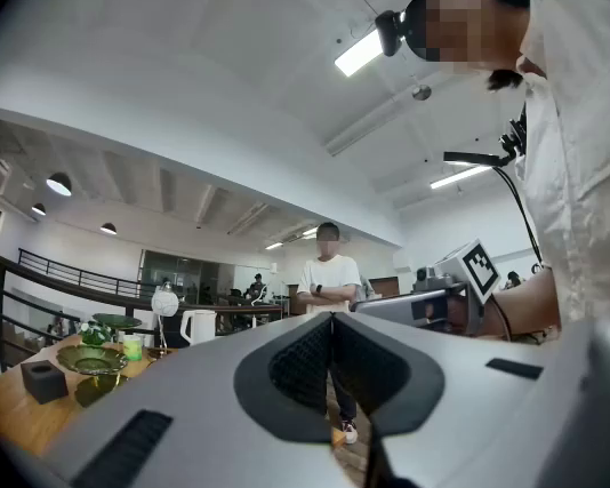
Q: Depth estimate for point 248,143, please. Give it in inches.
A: roughly 71.5 in
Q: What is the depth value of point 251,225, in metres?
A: roughly 5.675 m
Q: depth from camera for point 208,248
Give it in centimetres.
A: roughly 548.9 cm
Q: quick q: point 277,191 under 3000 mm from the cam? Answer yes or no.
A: yes
